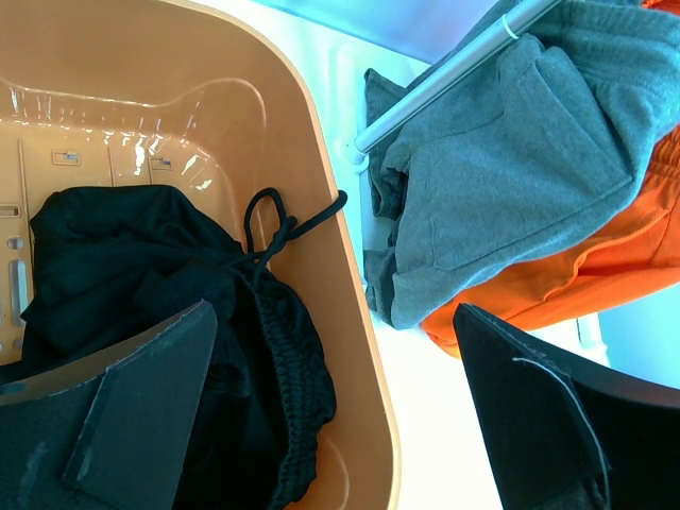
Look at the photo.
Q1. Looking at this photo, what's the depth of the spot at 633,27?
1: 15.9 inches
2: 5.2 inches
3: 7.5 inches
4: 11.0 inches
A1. 4

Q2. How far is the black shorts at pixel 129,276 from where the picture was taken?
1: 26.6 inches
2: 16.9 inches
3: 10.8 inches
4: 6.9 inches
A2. 3

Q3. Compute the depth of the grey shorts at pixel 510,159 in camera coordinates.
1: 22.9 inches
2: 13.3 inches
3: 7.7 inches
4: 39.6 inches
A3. 2

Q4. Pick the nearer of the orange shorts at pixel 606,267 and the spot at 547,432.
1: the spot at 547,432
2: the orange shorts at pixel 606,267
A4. 1

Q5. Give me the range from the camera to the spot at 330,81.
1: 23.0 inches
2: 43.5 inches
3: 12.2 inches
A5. 1

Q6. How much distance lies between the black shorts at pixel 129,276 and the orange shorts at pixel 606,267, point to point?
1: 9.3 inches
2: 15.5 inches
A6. 2

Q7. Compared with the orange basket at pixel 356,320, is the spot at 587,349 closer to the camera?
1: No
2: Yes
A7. 1

